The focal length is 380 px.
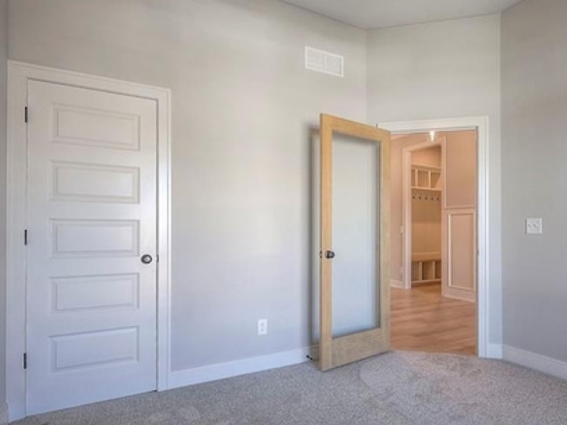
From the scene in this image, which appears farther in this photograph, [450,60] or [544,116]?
[450,60]

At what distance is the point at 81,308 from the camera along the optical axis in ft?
8.44

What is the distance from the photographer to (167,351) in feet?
8.90

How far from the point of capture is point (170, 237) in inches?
110

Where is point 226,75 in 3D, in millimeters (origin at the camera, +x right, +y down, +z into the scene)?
(-406, -1021, 3050)

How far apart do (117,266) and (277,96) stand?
1.77 m

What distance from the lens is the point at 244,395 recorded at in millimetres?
2528

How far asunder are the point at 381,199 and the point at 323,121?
2.88ft

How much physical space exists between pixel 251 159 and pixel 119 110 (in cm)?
93

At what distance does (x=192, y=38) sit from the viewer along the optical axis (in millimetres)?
2985

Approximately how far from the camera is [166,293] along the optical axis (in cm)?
274

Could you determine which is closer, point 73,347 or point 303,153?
point 73,347

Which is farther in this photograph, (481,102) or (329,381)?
(481,102)

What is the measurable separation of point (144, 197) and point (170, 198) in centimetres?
17

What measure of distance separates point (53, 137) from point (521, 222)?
341cm

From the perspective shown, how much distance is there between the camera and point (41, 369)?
97.1 inches

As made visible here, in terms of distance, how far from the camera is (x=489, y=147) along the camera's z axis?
10.3ft

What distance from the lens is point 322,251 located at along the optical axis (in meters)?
2.91

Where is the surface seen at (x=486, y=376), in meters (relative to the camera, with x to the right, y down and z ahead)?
(1.54, 1.24, 2.59)

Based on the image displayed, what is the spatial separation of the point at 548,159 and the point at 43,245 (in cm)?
356

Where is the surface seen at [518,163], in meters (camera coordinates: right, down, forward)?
(1.96, -0.41, 2.95)
